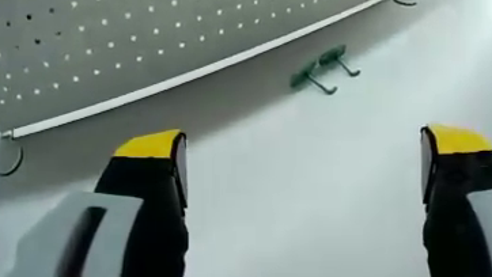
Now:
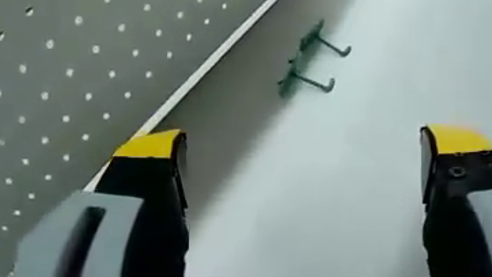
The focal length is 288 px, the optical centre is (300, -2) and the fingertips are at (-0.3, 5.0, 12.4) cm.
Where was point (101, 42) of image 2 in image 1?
[155, 5]
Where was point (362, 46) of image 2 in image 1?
[371, 73]
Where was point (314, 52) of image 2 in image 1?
[330, 68]
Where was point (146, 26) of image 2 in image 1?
[194, 8]
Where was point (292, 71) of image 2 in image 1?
[306, 72]
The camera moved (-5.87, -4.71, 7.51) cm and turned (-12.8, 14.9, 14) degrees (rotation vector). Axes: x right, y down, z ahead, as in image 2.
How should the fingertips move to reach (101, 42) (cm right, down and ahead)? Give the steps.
In image 1: (155, 5)
Lens distortion: too large to triangulate
Estimated depth ~ 16.2 cm
Right of the camera ~ -13.8 cm
Down from the camera ~ 3.0 cm
Offset = (right, down, depth) - fingertips = (-13.8, 3.0, 16.2) - (-0.3, 5.0, 12.4) = (-13.5, -2.0, 3.8) cm
Would closing now pinch that exact spot? no
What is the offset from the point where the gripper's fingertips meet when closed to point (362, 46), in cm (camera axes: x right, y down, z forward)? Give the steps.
In image 1: (371, 73)
Lens distortion: small
Corrected for the turn = (371, 73) rotated by (12.8, -14.9, -14) degrees = (302, -3)
Parallax in x = 302 - 362 = -60 px
Pixels from centre = 302 - 300 = 2 px
Depth = (focal length * move right - pixels from centre * move ahead) / parallax = (288 * (-5.87) - 2 * 7.51) / (-60) = (-1690.56 - 15.02) / (-60) = -1705.58 / (-60) = 28.4 cm
Right of the camera = (x - centre x) * depth / focal length = (362 - 300) * 28.4 / 288 = 6.1 cm
Down from the camera = (y - centre y) * depth / focal length = (46 - (-2)) * 28.4 / 288 = 4.7 cm
Offset = (right, down, depth) - fingertips = (6.1, 4.7, 28.4) - (-0.3, 5.0, 12.4) = (6.4, -0.3, 16.0) cm
Would closing now pinch that exact spot? no
